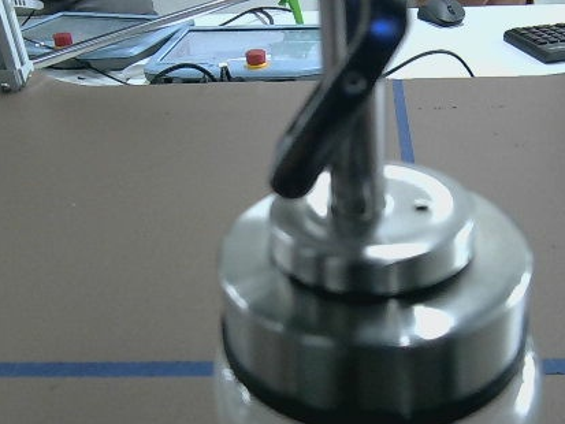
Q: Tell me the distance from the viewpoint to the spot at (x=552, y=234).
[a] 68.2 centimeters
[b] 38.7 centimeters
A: b
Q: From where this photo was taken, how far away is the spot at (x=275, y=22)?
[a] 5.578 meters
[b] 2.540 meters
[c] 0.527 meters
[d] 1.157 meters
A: d
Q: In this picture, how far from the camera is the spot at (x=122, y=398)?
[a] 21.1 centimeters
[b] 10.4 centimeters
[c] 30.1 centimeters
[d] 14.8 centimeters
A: c
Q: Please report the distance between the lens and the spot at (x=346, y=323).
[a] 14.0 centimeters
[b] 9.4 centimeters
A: b
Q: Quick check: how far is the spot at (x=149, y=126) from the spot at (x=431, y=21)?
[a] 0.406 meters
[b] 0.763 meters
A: b
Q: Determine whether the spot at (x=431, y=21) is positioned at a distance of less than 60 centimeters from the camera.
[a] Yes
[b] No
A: b
